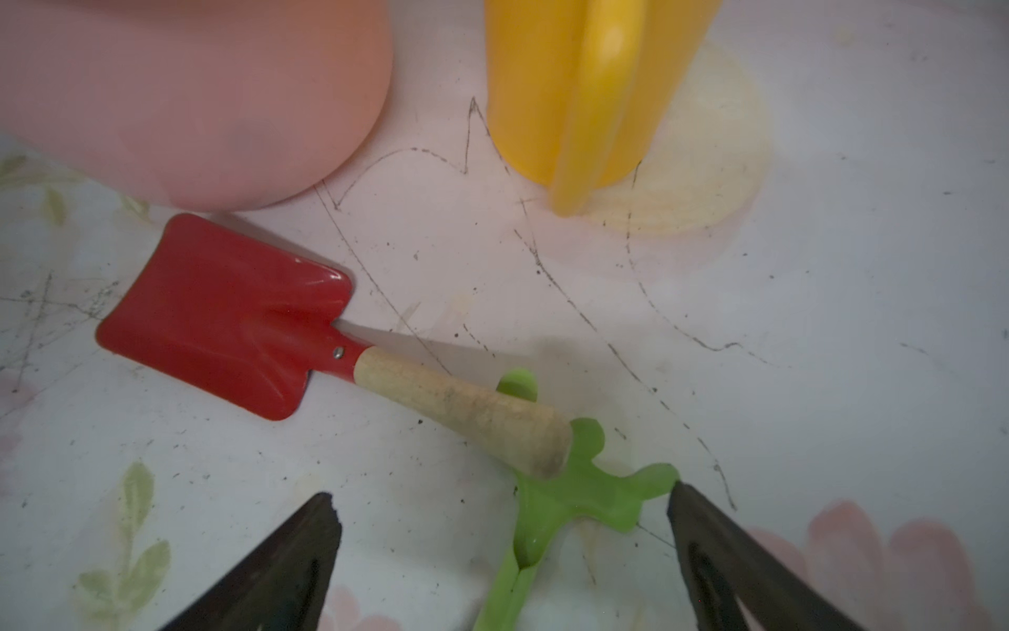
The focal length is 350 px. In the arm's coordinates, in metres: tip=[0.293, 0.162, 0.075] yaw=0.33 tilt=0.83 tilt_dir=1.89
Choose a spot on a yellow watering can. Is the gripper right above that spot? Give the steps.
Yellow watering can: at (586, 62)
Spot straight below the gripper: (500, 490)
Error right in the picture ≈ 0.022 m
Error up in the picture ≈ 0.104 m
Picture right, in the arm's axes = (cos(yaw), sin(yaw)) = (cos(0.33), sin(0.33)) = (0.946, 0.324)
Picture up, in the arm's axes = (-sin(yaw), cos(yaw)) = (-0.324, 0.946)
Move = error right · picture right + error up · picture up = 0.022 · (0.946, 0.324) + 0.104 · (-0.324, 0.946) = (-0.013, 0.106) m
New position = tip + move = (0.293, 0.162) + (-0.013, 0.106) = (0.280, 0.268) m
Length of the move = √((-0.013)² + 0.106²) = 0.107 m
Lined up (within 0.02 m)? 0.107 ≥ 0.02, so no
